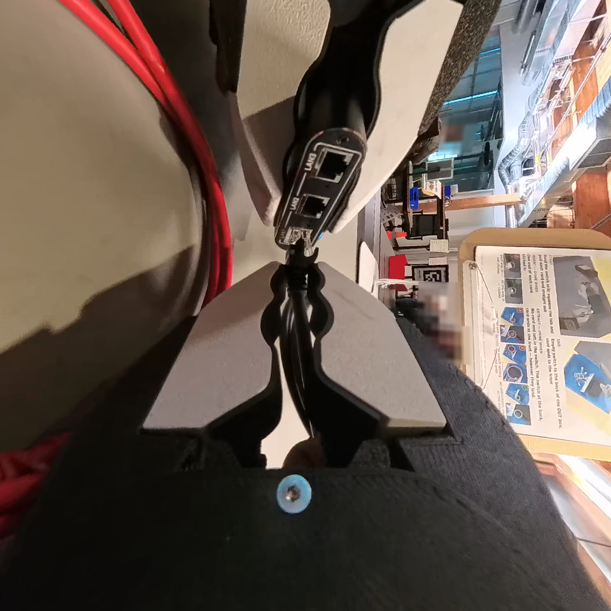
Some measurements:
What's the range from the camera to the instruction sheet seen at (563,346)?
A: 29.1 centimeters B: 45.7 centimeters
B: 45.7 centimeters
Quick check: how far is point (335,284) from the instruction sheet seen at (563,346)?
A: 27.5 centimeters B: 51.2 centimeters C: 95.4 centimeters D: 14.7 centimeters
B: 51.2 centimeters
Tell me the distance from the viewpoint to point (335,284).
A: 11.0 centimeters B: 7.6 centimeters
A: 11.0 centimeters
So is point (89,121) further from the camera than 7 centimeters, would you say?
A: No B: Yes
B: Yes
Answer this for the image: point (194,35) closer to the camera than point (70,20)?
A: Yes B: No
B: No
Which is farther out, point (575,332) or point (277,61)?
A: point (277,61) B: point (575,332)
B: point (575,332)
